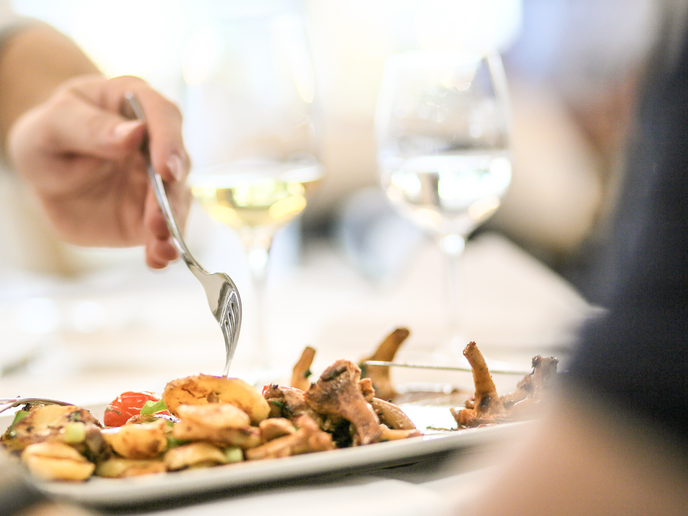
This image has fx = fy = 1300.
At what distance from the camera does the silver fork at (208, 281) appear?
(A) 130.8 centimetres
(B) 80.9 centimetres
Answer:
(B)
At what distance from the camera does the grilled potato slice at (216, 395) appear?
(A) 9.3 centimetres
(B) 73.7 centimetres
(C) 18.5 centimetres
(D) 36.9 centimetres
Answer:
(B)
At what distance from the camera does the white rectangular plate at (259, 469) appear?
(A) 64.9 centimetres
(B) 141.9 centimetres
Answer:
(A)
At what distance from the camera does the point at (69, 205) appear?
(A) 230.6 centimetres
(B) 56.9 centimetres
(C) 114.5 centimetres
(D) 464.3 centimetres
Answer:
(C)
